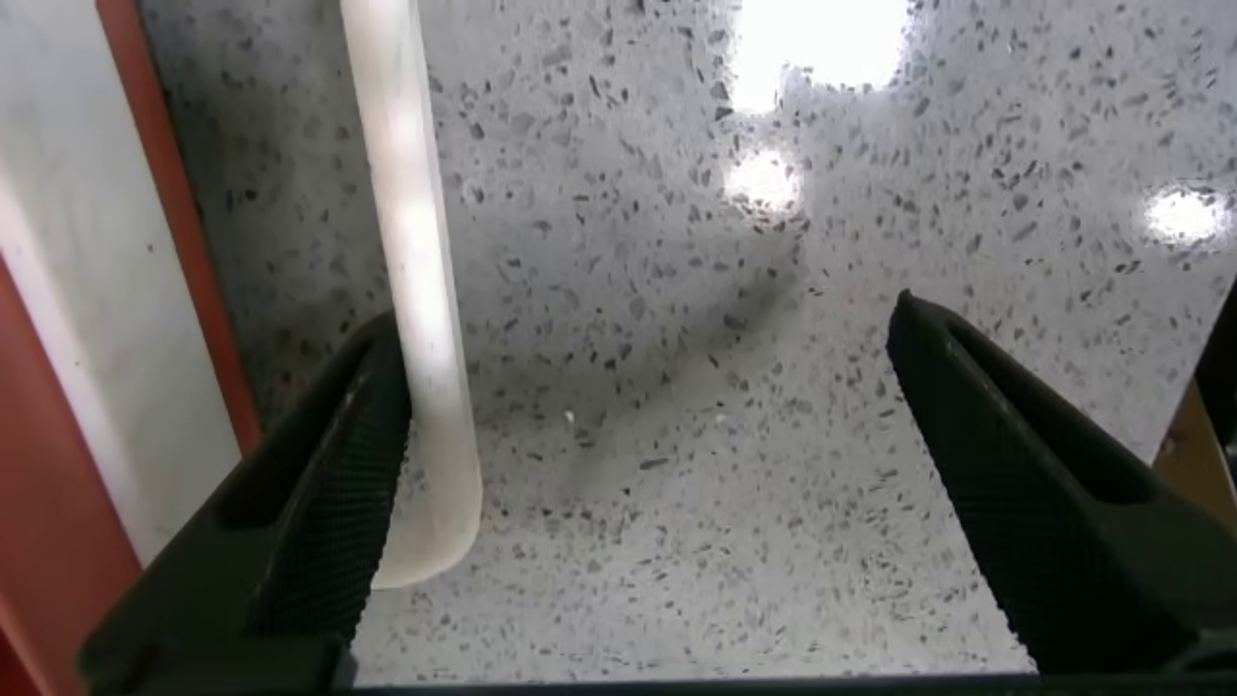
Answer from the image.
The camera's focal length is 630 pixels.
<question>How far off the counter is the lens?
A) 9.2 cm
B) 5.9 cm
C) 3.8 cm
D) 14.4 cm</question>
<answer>D) 14.4 cm</answer>
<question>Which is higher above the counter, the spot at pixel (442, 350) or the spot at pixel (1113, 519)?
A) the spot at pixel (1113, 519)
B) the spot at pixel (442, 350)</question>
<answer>A) the spot at pixel (1113, 519)</answer>
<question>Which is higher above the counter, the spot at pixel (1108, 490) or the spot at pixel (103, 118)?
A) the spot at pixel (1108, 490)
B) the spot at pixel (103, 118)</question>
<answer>A) the spot at pixel (1108, 490)</answer>
